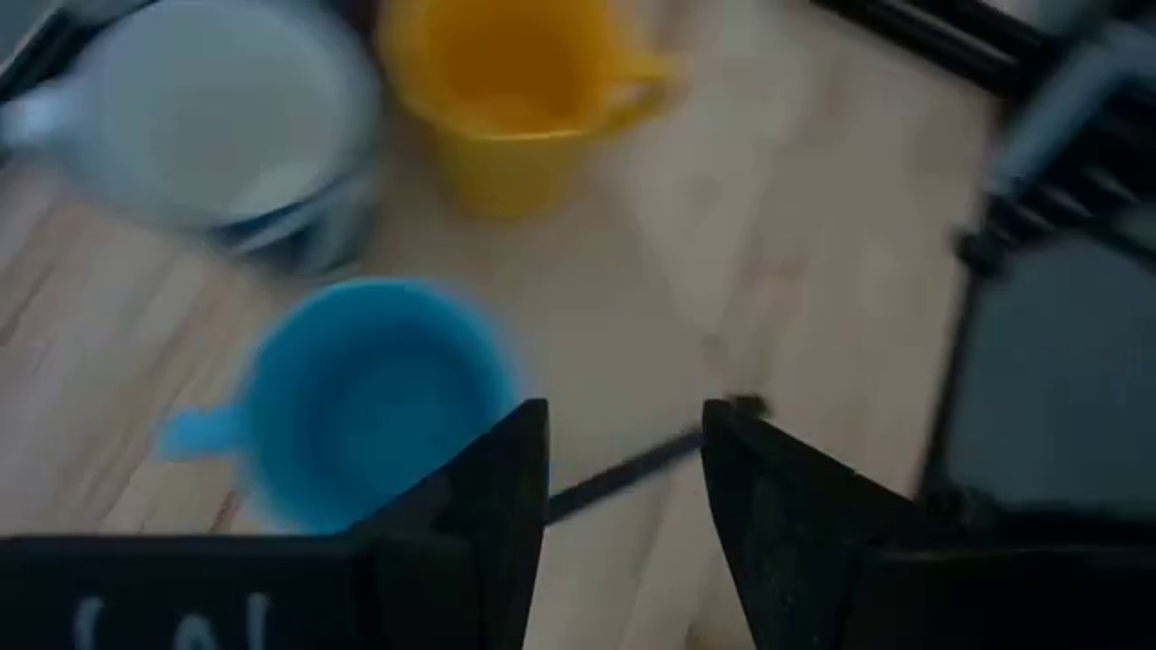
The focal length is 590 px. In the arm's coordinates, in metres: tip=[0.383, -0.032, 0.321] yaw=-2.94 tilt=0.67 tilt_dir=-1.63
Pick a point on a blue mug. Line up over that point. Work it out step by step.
Blue mug: pixel (380, 381)
Spot straight below the gripper: (506, 487)
Gap right in the image ≈ -0.066 m
Gap up in the image ≈ 0.035 m
Image right, in the arm's axes = (cos(yaw), sin(yaw)) = (cos(-2.94), sin(-2.94)) = (-0.980, -0.200)
Image up, in the arm's axes = (-sin(yaw), cos(yaw)) = (0.200, -0.980)
Move = gap right × image right + gap up × image up = -0.066 × (-0.980, -0.200) + 0.035 × (0.200, -0.980) = (0.072, -0.021) m
Target = tip + move = (0.383, -0.032) + (0.072, -0.021) = (0.455, -0.053) m
Distance to move = √(0.072² + (-0.021)²) = 0.075 m
Lined up before moving (within 0.02 m)? 0.075 ≥ 0.02, so no
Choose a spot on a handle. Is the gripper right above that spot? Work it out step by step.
Handle: pixel (647, 73)
Spot straight below the gripper: (506, 487)
Gap right in the image ≈ 0.034 m
Gap up in the image ≈ 0.161 m
Image right, in the arm's axes = (cos(yaw), sin(yaw)) = (cos(-2.94), sin(-2.94)) = (-0.980, -0.200)
Image up, in the arm's axes = (-sin(yaw), cos(yaw)) = (0.200, -0.980)
Move = gap right × image right + gap up × image up = 0.034 × (-0.980, -0.200) + 0.161 × (0.200, -0.980) = (-0.001, -0.165) m
Target = tip + move = (0.383, -0.032) + (-0.001, -0.165) = (0.382, -0.197) m
Distance to move = √((-0.001)² + (-0.165)²) = 0.165 m
Lined up (within 0.02 m)? 0.165 ≥ 0.02, so no
